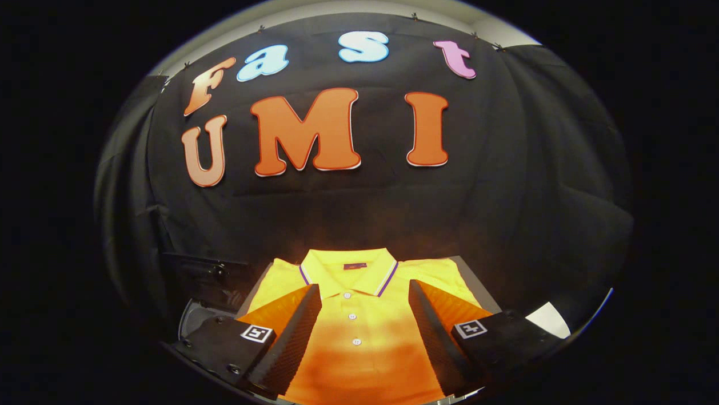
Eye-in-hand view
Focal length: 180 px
The direct distance between the surface at (358, 108) and the surface at (227, 186) works out to 0.61 m.
The distance between the camera and the surface at (227, 186) comes out to 0.61 m.
The camera sees the surface at (259, 174) at a depth of 0.60 m.
From where the picture was taken, the surface at (269, 107) is about 0.52 m away.
Looking at the surface at (344, 118) and the surface at (384, 237), the camera sits closer to the surface at (344, 118).
How much farther the surface at (312, 230) is than the surface at (358, 108) from the camera: 0.15 m.
